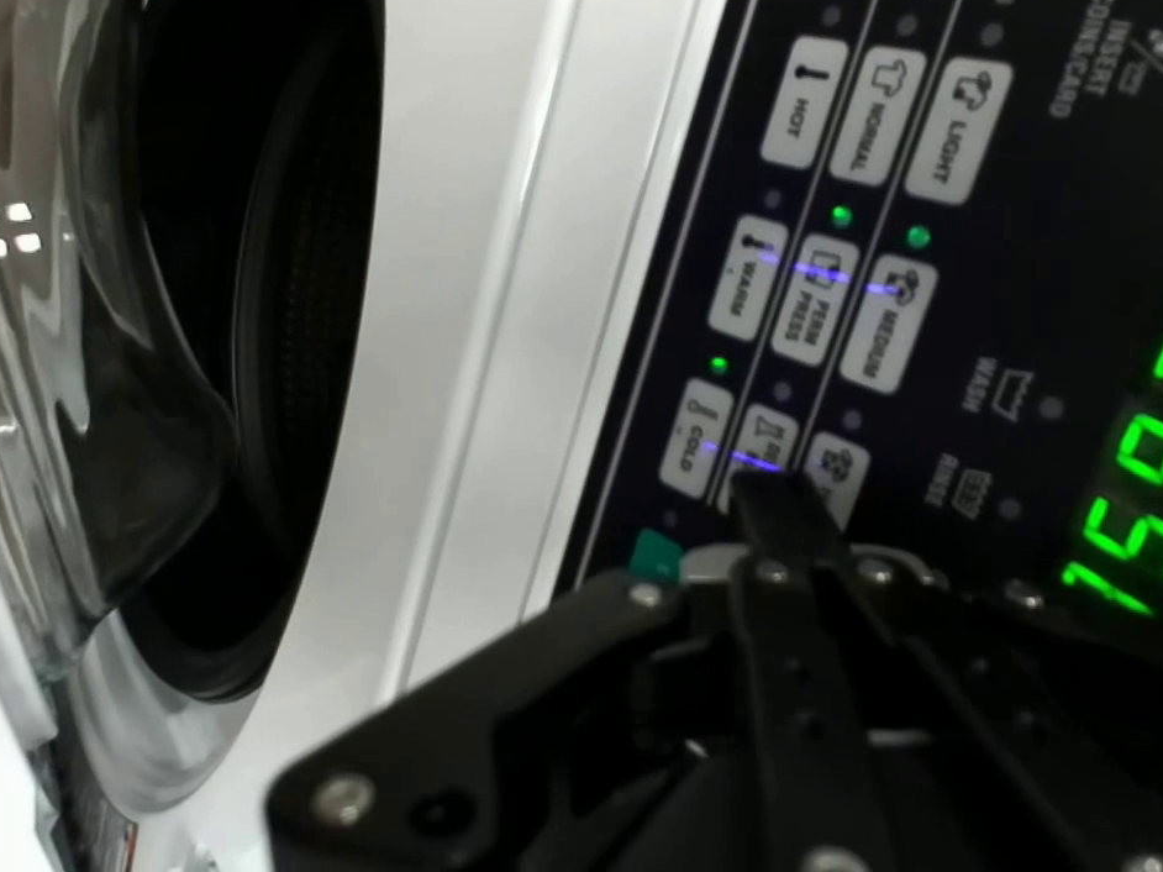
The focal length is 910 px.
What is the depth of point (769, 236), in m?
0.177
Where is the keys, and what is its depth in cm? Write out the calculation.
Position in the image: (888, 325)
Edge pixels: (865, 386), (911, 260)
Span in pixels = √((911 - 865)² + (386 - 260)²) = 134 px
Actual span ≈ 2.4 cm
Distance = focal length · actual span / span in pixels = 910 · 2.4 / 134 = 16.3 cm
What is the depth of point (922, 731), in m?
0.100
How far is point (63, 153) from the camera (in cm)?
37.3
